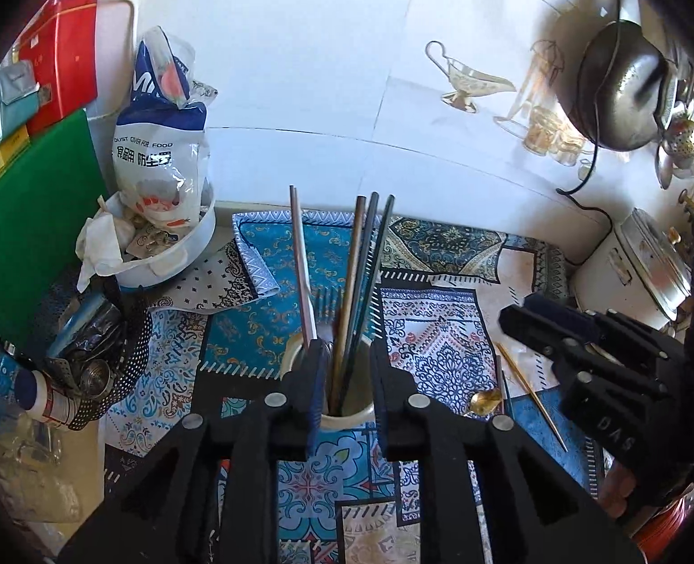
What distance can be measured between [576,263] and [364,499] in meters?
0.665

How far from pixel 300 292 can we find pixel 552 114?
1.371 feet

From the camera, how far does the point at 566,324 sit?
120 mm

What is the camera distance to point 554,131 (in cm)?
27.9

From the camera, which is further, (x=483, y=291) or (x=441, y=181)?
(x=483, y=291)

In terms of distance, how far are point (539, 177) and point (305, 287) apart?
414mm

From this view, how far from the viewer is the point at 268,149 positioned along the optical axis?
0.333m

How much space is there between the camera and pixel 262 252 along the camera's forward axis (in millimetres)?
404

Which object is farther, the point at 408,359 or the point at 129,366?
the point at 408,359

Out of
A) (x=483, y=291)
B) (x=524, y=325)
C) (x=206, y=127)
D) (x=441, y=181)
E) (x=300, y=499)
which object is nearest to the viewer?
(x=524, y=325)

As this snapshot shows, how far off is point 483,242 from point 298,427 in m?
0.470

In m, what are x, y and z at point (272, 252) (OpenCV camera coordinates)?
(-0.114, -0.045, 0.409)

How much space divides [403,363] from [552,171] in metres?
0.390

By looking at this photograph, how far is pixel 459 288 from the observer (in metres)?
0.429

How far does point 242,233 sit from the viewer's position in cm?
40.3

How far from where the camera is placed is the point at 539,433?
0.292m

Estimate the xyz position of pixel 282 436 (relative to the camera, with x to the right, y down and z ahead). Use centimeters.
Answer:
(-1.9, 4.5, 6.9)

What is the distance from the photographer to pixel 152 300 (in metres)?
0.268

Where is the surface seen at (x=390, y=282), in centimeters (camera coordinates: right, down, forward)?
(6.6, 0.1, 41.4)

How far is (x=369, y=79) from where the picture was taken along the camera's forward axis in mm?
260

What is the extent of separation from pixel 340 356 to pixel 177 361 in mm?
206

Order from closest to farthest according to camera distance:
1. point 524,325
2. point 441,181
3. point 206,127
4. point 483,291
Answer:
point 524,325, point 206,127, point 441,181, point 483,291

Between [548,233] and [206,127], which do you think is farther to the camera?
[548,233]
